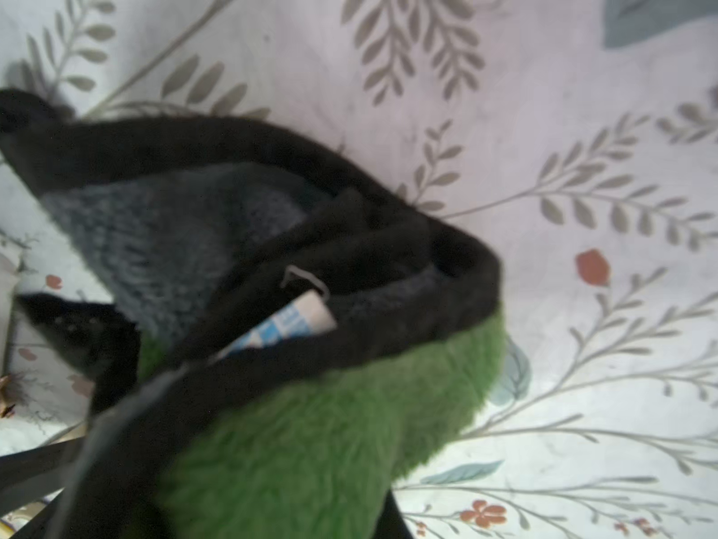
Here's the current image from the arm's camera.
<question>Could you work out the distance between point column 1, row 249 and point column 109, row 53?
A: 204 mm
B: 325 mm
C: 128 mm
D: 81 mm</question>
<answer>D: 81 mm</answer>
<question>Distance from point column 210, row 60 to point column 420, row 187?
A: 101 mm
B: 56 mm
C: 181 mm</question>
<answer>B: 56 mm</answer>
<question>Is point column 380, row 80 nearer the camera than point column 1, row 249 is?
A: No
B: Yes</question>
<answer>B: Yes</answer>
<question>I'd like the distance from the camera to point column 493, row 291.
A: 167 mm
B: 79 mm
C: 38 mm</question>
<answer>B: 79 mm</answer>
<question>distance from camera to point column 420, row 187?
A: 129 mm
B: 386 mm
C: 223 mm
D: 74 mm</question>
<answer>D: 74 mm</answer>
